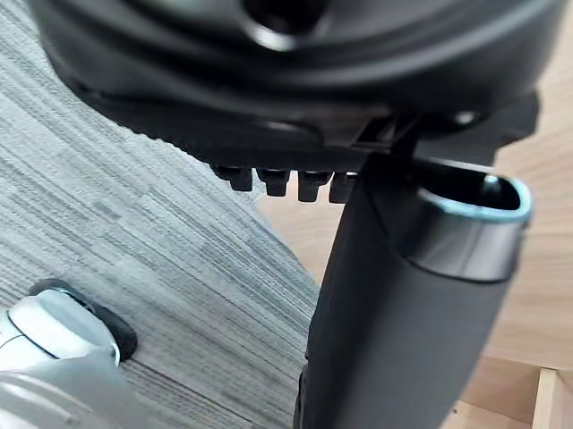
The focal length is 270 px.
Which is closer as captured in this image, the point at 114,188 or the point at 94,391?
the point at 94,391

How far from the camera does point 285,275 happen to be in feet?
2.147

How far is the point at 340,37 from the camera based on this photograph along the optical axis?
0.039 meters

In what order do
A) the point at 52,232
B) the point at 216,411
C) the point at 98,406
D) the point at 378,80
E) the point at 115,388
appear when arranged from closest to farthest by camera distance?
the point at 378,80 → the point at 98,406 → the point at 115,388 → the point at 52,232 → the point at 216,411

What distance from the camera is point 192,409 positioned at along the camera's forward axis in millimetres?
519

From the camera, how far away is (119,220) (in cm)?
49.8

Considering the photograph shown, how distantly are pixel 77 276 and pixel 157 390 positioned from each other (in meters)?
0.250

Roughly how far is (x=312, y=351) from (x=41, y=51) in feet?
2.318

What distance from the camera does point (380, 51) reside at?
3.9cm

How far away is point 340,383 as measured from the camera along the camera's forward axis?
61 mm

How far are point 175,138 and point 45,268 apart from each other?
1.798 feet

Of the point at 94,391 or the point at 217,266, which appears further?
the point at 217,266

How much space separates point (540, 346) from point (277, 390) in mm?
497

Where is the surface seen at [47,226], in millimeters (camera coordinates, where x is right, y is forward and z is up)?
(-419, 445, 2)

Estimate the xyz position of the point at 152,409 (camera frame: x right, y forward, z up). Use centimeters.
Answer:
(-26.5, 48.7, -33.3)

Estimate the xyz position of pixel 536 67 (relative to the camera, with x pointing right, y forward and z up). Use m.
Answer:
(0.039, 0.043, 0.026)

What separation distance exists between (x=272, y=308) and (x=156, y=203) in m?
0.341

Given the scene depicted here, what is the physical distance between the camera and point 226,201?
606mm

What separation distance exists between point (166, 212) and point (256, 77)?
56.0 centimetres

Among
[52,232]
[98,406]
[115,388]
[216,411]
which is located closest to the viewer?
[98,406]

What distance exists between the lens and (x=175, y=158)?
0.562 metres

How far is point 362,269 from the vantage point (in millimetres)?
54

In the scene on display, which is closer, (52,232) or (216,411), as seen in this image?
(52,232)
